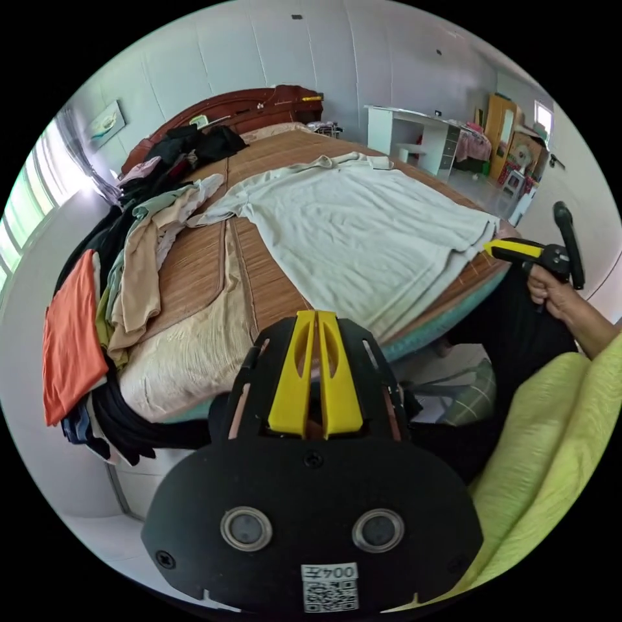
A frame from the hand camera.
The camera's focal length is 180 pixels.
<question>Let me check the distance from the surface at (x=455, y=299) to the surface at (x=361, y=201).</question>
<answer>Approx. 340 mm.</answer>
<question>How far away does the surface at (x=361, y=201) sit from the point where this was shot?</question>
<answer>Approx. 420 mm.</answer>
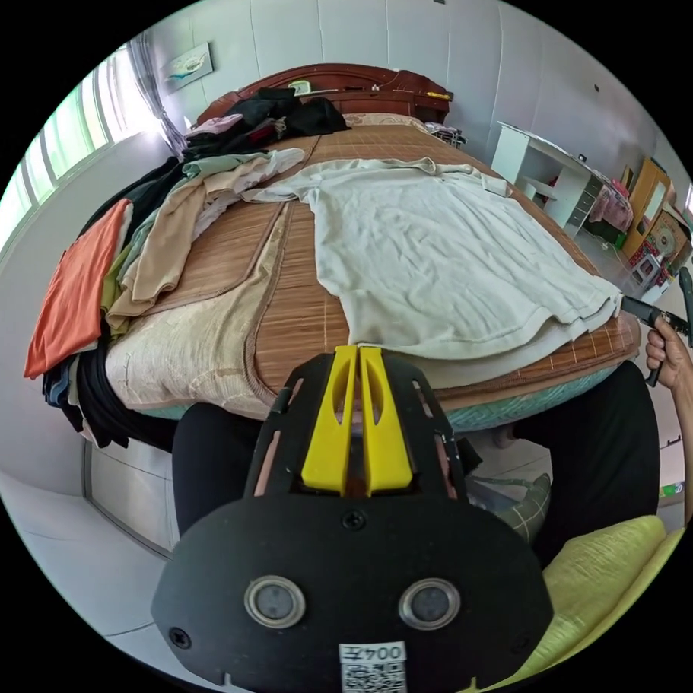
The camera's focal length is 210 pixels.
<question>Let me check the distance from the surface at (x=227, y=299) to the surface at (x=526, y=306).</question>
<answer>Approx. 386 mm.</answer>
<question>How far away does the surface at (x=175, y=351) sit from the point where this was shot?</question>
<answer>Approx. 211 mm.</answer>
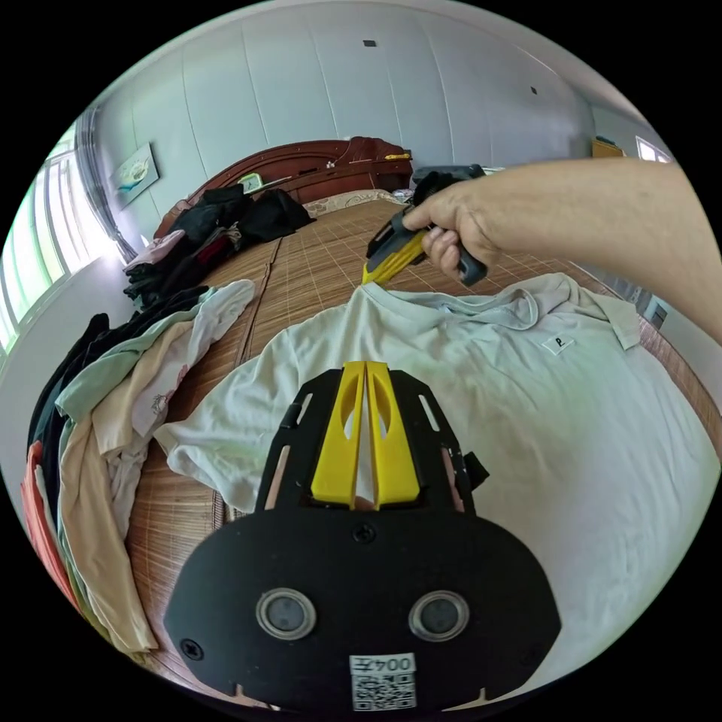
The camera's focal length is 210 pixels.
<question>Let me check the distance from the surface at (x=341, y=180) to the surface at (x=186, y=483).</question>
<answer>Approx. 1882 mm.</answer>
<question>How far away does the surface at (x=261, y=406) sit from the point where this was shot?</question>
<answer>Approx. 216 mm.</answer>
